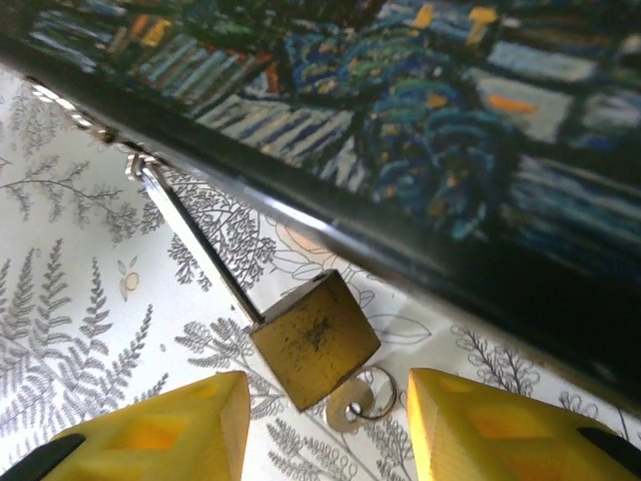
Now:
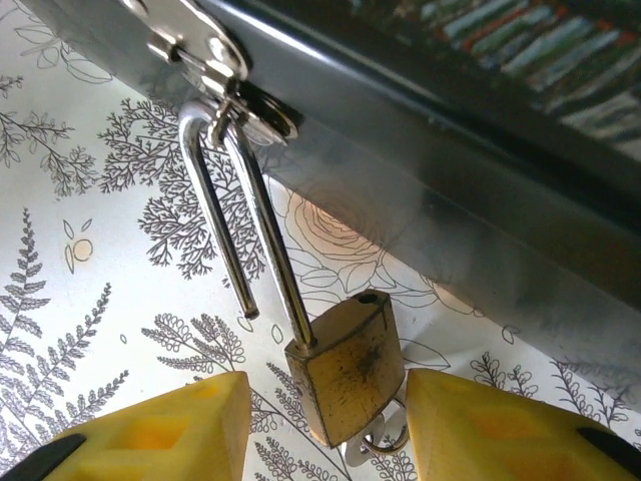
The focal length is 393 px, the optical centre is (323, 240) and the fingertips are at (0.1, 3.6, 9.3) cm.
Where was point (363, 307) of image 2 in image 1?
[312, 285]
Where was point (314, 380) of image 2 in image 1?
[264, 351]
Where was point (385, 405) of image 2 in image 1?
[352, 372]
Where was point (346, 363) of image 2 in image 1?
[291, 334]
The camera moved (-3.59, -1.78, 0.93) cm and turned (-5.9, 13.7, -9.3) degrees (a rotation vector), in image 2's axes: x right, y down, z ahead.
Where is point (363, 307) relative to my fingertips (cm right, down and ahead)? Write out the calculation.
Same point in image 1: (312, 285)
Lens distortion: small
With the camera's turn undone = (312, 285) rotated by (5.9, -13.7, 9.3) degrees = (212, 235)
Shift in x = 212 - 363 = -151 px
Pixels from centre = 212 - 323 = -111 px
Depth = (focal length × move right - pixels from centre × move ahead) / shift = (393 × (-3.59) - (-111) × 0.93) / (-151) = (-1410.87 - (-103.23)) / (-151) = -1307.64 / (-151) = 8.7 cm
Right of the camera = (x - centre x) × depth / focal length = (363 - 323) × 8.7 / 393 = 0.9 cm
Down from the camera = (y - centre y) × depth / focal length = (307 - 240) × 8.7 / 393 = 1.5 cm
Offset = (right, down, depth) - fingertips = (0.9, 1.5, 8.7) - (0.1, 3.6, 9.3) = (0.8, -2.1, -0.6) cm
Between the fingers? no
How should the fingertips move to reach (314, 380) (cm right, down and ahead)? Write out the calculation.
Same point in image 1: (264, 351)
Lens distortion: small
With the camera's turn undone = (264, 351) rotated by (5.9, -13.7, 9.3) degrees = (150, 295)
Shift in x = 150 - 314 = -164 px
Pixels from centre = 150 - 323 = -173 px
Depth = (focal length × move right - pixels from centre × move ahead) / shift = (393 × (-3.59) - (-173) × 0.93) / (-164) = (-1410.87 - (-160.89)) / (-164) = -1249.98 / (-164) = 7.6 cm
Right of the camera = (x - centre x) × depth / focal length = (314 - 323) × 7.6 / 393 = -0.2 cm
Down from the camera = (y - centre y) × depth / focal length = (380 - 240) × 7.6 / 393 = 2.7 cm
Offset = (right, down, depth) - fingertips = (-0.2, 2.7, 7.6) - (0.1, 3.6, 9.3) = (-0.3, -0.9, -1.7) cm
Between the fingers? maybe
